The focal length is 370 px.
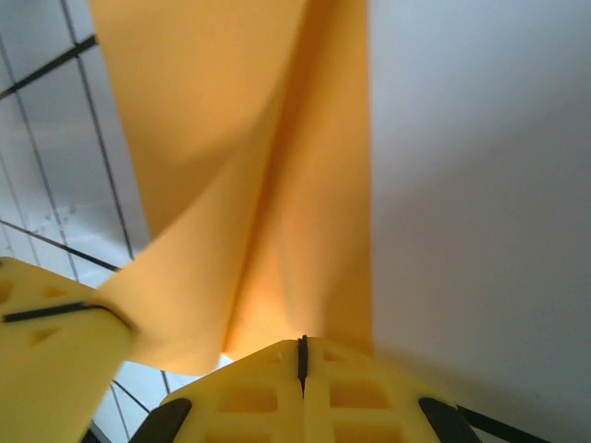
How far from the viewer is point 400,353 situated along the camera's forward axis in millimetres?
83

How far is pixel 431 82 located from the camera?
61 millimetres

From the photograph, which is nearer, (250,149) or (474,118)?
(474,118)

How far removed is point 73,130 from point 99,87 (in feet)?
0.139

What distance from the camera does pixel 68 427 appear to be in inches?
3.35

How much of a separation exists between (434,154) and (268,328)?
74 mm

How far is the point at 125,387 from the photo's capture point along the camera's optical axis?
9.64 inches

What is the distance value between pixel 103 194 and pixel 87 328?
100 mm

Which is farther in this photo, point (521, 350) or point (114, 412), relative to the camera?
point (114, 412)

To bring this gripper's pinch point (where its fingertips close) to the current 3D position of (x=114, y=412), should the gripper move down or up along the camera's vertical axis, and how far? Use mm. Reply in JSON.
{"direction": "down", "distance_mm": 115}

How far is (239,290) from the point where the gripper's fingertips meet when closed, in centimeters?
3.4

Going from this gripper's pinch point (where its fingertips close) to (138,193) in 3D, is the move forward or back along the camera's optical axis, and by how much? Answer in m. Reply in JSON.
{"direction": "forward", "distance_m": 0.052}

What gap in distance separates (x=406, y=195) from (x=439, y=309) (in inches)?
0.95

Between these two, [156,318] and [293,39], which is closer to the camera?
[293,39]

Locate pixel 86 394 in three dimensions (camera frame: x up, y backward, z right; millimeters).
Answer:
(-41, -88, -51)

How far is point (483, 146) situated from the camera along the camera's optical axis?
5.9 cm

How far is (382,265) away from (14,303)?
0.089 metres

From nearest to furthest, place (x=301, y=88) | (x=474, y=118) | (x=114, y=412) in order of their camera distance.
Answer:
(x=474, y=118) < (x=301, y=88) < (x=114, y=412)

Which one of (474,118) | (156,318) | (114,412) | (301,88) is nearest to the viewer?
(474,118)

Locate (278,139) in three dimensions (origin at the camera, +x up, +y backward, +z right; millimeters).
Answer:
(20, -87, -4)

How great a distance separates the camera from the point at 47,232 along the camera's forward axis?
0.850ft

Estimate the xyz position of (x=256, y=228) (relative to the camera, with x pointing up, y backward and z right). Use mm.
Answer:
(-1, -103, -11)

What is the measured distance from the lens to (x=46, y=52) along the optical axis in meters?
0.164

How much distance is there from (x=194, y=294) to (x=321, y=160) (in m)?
0.051

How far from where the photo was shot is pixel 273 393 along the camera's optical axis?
7.0 centimetres

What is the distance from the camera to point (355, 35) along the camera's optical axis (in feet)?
0.221

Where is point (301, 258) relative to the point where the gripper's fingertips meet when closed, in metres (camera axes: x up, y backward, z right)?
(0.026, -0.002, 0.000)
